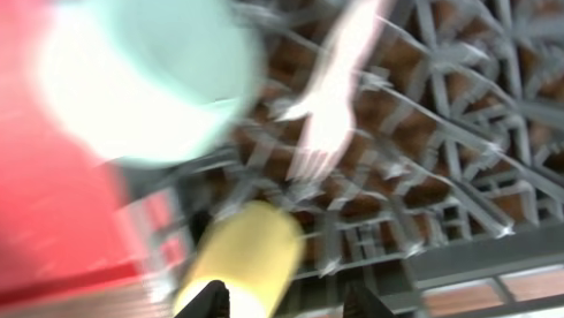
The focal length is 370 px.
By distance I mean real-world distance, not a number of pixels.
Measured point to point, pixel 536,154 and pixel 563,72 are six centimetres apart.
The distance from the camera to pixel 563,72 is twenty-six centimetres.
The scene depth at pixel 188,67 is nineteen centimetres.
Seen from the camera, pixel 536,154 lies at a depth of twenty-eight centimetres.
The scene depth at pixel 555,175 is twenty-six centimetres.
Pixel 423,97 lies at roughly twenty-eight centimetres from the camera.
